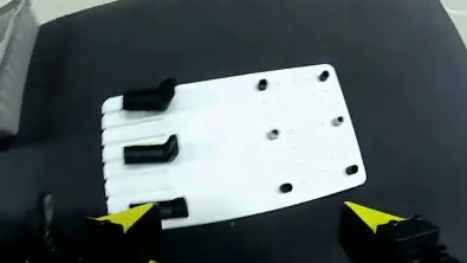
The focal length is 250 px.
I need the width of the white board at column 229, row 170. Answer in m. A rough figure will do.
0.16 meters.
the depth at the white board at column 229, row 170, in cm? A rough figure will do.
26 centimeters.
